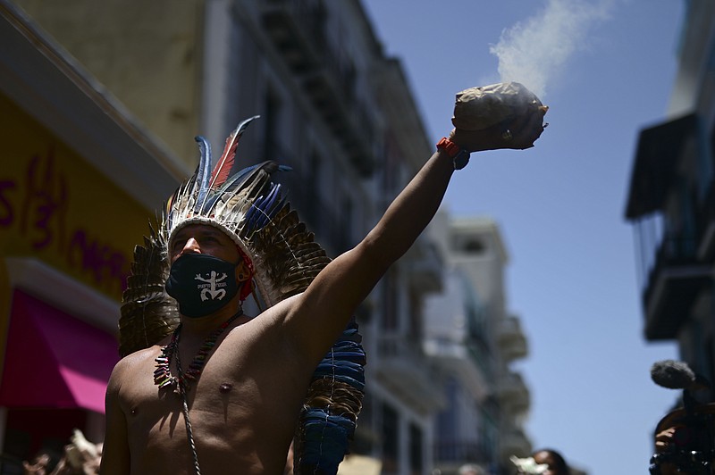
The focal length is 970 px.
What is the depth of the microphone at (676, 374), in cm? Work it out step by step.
Opposite edges: (650, 375), (708, 382)
Actual size parallel to the image plane ≈ 22.1 cm
Size in pixels = √((708 - 650)² + (382 - 375)²) = 58 px
Distance from the camera = focal length × actual size / size in pixels = 970 × 22.1 / 58 = 369.6 cm
